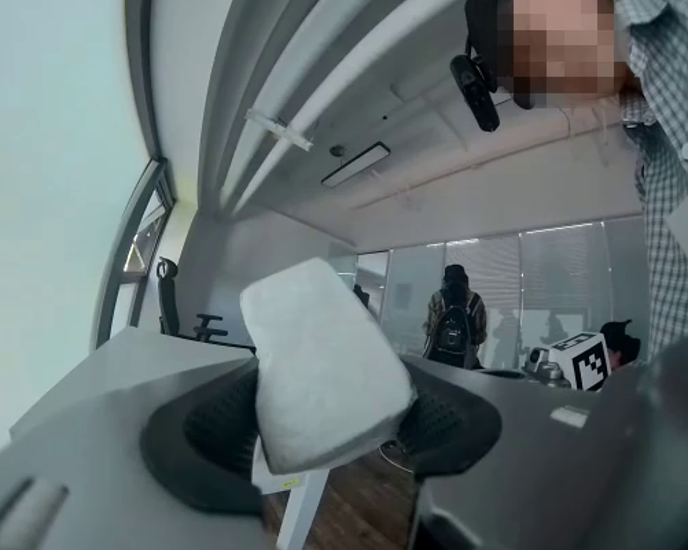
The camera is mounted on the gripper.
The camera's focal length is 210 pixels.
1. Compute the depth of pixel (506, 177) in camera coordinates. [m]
2.42 metres.
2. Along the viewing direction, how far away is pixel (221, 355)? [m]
0.78 metres.
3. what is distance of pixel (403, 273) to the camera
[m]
3.69 metres.
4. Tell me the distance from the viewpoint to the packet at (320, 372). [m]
0.08 metres.
